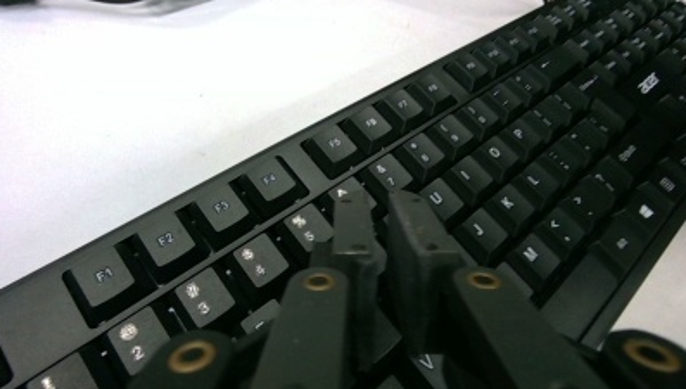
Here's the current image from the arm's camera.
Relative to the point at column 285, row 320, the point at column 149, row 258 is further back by 52 mm.
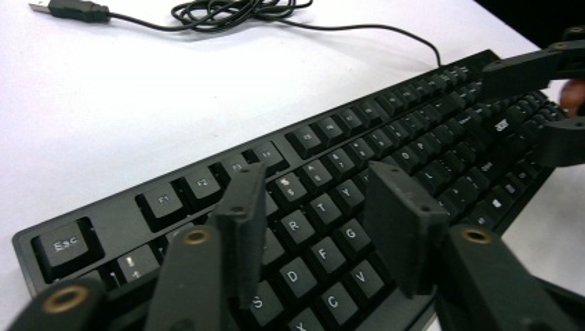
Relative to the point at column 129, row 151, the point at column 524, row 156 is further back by 75 mm.
